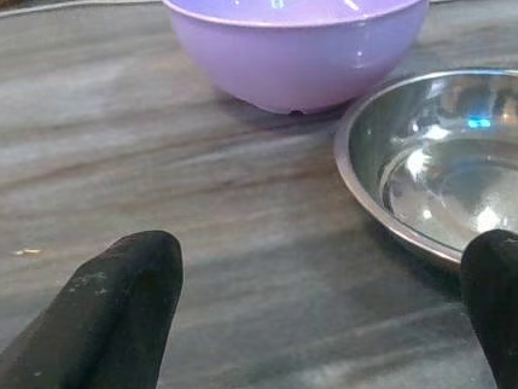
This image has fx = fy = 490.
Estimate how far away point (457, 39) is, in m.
0.335
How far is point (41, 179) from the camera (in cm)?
23.6
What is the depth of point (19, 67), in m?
0.334
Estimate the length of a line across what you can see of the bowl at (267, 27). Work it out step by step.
Real size ≈ 11.4 cm
Endpoints: (173, 27), (419, 27)
Apparent size = 419 − 173 = 246 px
